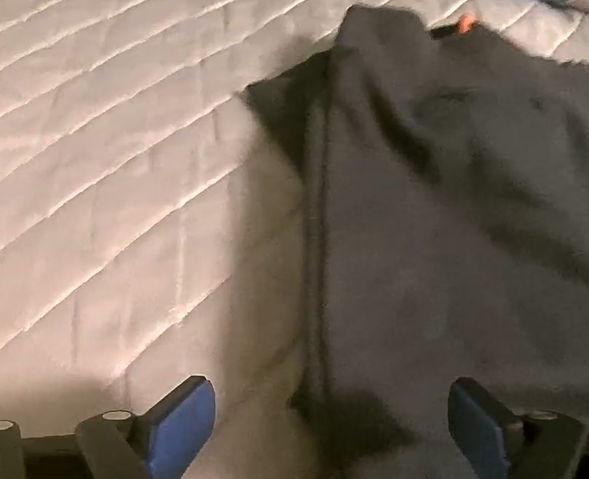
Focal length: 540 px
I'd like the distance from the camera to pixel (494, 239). The depth is 0.216 metres.
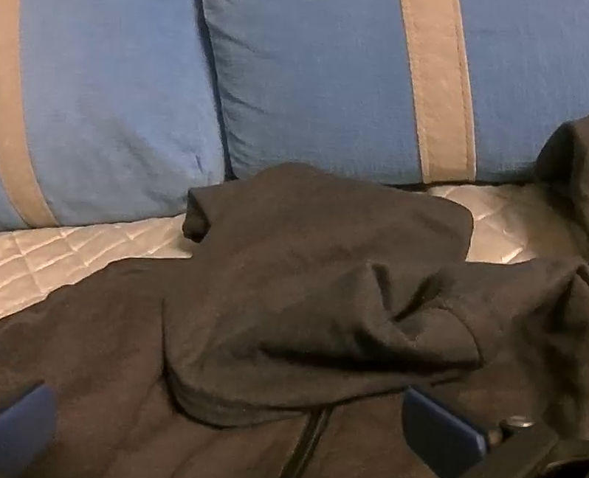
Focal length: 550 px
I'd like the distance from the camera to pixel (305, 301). The depth is 0.249 metres.
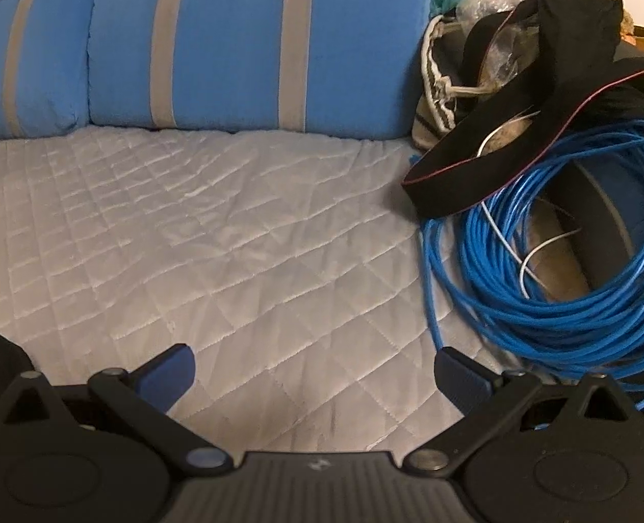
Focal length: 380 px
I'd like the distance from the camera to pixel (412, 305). The depth is 0.325 metres.
